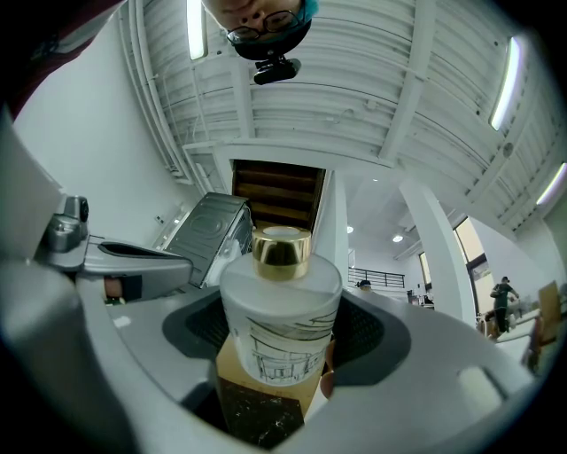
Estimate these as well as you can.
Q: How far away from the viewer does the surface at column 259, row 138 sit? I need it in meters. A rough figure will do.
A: About 1.4 metres from the camera.
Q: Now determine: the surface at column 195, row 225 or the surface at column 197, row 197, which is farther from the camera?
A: the surface at column 197, row 197
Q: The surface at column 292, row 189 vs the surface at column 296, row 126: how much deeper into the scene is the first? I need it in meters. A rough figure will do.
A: Depth difference is 0.5 metres.
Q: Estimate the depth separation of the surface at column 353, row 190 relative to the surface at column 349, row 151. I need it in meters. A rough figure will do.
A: 2.5 metres more distance.
